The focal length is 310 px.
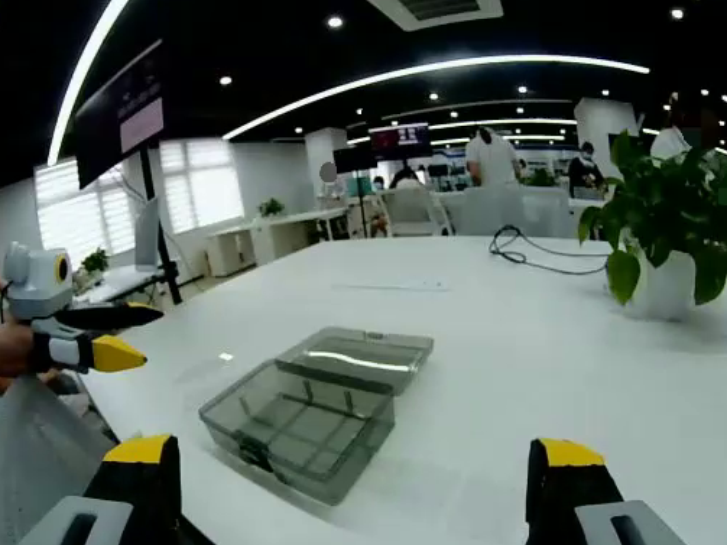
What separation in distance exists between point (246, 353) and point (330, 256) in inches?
27.12

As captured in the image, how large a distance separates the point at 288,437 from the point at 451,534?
184mm

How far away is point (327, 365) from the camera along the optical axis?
348 mm

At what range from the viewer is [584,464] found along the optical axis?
2.46 inches

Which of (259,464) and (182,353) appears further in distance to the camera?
(182,353)

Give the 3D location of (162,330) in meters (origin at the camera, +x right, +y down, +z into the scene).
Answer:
(-0.486, 0.128, 0.615)

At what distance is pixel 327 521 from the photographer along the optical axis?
0.170 m

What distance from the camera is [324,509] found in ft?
0.597

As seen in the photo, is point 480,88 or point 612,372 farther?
point 480,88

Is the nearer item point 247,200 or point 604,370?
point 604,370

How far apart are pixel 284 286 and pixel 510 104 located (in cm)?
626.1

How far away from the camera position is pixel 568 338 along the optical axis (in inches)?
13.99

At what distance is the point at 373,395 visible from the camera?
10.75 inches

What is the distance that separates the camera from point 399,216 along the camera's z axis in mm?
2340

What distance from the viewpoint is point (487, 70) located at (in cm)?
372.4

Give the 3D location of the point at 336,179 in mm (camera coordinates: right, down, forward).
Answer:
(-395, -1366, 4348)

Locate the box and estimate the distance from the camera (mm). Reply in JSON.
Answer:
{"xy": [298, 427], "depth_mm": 281}

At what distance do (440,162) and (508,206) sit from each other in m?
4.579
